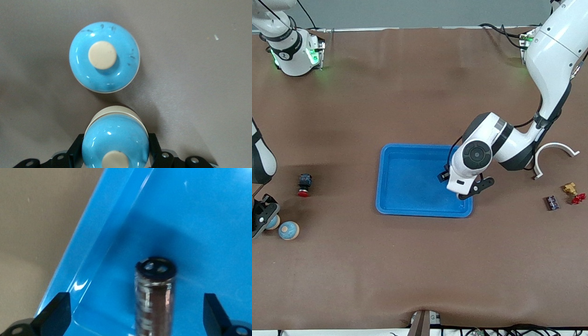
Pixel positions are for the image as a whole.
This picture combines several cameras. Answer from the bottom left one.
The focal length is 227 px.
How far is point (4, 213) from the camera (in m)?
0.172
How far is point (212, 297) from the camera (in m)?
0.141
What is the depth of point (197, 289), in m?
0.179
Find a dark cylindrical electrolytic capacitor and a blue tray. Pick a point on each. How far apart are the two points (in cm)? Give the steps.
Dark cylindrical electrolytic capacitor: at (154, 302), depth ≈ 15.8 cm
Blue tray: at (242, 223), depth ≈ 15.6 cm
Offset in the image plane ≈ 8.3 cm
Depth offset = 15.8 - 15.6 = 0.2 cm
Straight-line distance = sqrt(offset in the image plane^2 + depth offset^2) = sqrt(8.3^2 + 0.2^2) = 8.3 cm
